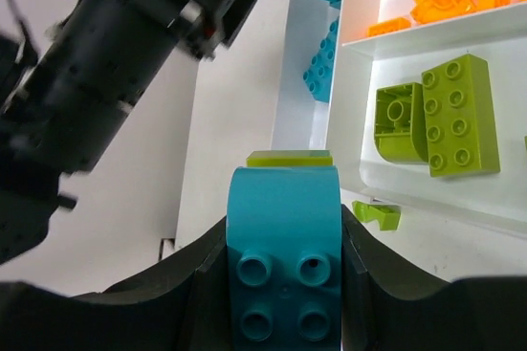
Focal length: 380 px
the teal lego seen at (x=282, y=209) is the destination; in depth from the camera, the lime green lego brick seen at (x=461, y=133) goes closer
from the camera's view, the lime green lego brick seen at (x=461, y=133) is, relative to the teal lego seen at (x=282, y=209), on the right.
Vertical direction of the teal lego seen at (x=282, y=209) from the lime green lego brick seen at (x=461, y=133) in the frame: down
